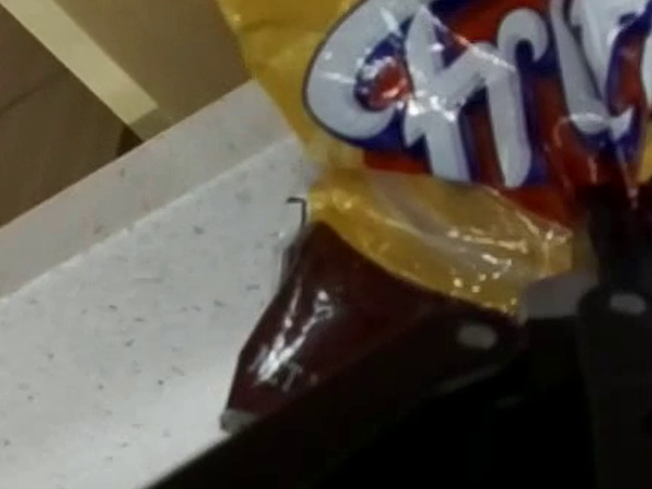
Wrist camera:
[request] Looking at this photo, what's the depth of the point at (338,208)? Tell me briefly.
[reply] About 0.167 m from the camera.
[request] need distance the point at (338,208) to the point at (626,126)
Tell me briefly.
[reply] It's about 0.045 m.
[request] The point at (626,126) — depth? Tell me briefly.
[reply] I'd say 0.153 m.
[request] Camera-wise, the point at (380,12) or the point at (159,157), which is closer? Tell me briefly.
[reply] Should be the point at (380,12).
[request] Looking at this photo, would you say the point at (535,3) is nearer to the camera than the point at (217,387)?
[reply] Yep
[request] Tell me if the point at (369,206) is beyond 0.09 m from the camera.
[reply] Yep
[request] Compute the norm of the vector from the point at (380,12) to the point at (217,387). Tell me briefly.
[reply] Around 0.178 m, point to point.
